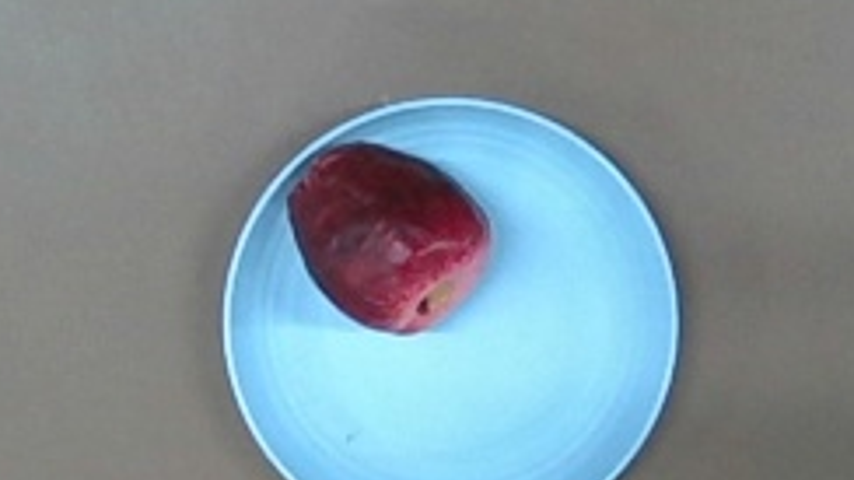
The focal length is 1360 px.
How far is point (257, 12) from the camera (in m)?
0.60
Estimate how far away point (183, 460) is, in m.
0.63
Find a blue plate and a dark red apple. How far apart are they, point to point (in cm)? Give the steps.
Blue plate: pixel (474, 429), depth ≈ 62.0 cm
Dark red apple: pixel (390, 232), depth ≈ 54.5 cm
Gap across the image ≈ 9.5 cm
Depth gap = 62.0 - 54.5 = 7.5 cm
Total distance = √(gap across the image² + depth gap²) = √(9.5² + 7.5²) = 12.1 cm
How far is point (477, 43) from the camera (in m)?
0.61
